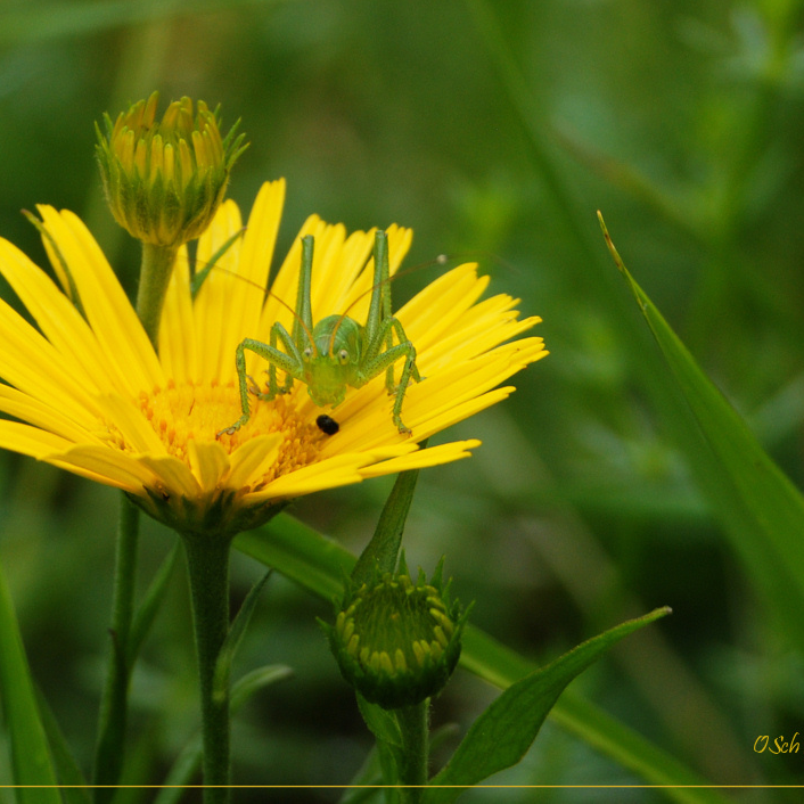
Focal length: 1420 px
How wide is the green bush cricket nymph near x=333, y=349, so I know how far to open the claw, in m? About 0.015 metres
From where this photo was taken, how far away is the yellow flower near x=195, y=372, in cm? About 10.7 centimetres
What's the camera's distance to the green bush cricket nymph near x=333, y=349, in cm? About 9.9 centimetres
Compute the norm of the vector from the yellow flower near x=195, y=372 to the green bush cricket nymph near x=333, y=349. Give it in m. About 0.013 metres
